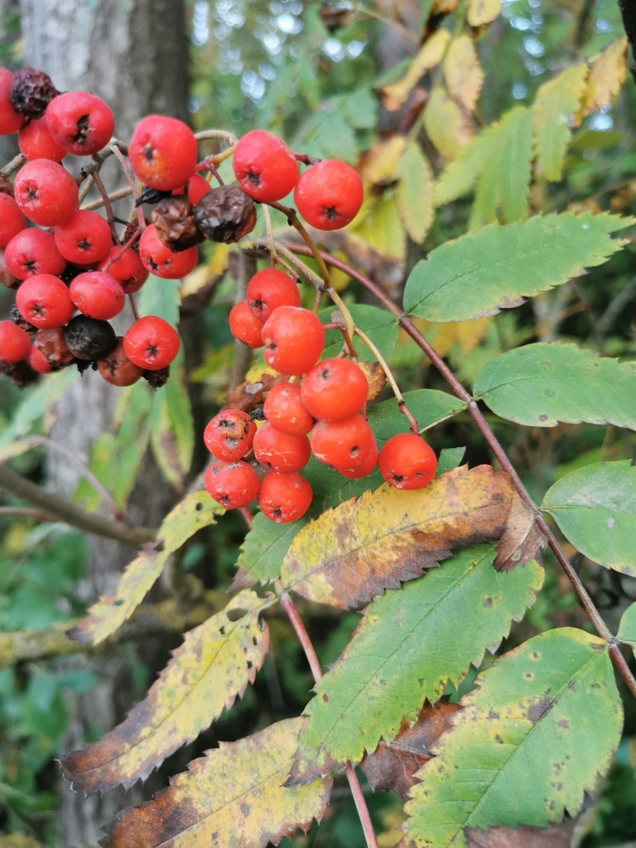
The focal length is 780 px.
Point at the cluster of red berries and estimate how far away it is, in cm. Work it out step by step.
Location: (301, 414)
Endpoints: (252, 277), (310, 502)
Apparent size = √((310 - 252)² + (502 - 277)²) = 232 px
Physical size ≈ 3.1 cm
Depth = focal length × physical size / apparent size = 780 × 3.1 / 232 = 10.4 cm
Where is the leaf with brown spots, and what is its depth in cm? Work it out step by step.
Location: (394, 535)
Endpoints: (282, 580), (511, 488)
Apparent size = √((511 - 282)² + (580 - 488)²) = 247 px
Physical size ≈ 3.5 cm
Depth = focal length × physical size / apparent size = 780 × 3.5 / 247 = 11.1 cm
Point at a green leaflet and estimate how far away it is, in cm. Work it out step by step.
Location: (411, 656)
Endpoints: (291, 773), (535, 562)
Apparent size = √((535 - 291)² + (773 - 562)²) = 323 px
Physical size ≈ 4.4 cm
Depth = focal length × physical size / apparent size = 780 × 4.4 / 323 = 10.6 cm
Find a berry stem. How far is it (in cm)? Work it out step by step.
Location: (390, 381)
Endpoints: (356, 326), (419, 434)
Apparent size = √((419 - 356)² + (434 - 326)²) = 125 px
Physical size ≈ 1.8 cm
Depth = focal length × physical size / apparent size = 780 × 1.8 / 125 = 11.2 cm
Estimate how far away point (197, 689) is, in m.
0.118
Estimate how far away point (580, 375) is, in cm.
11.7
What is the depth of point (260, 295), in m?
0.111
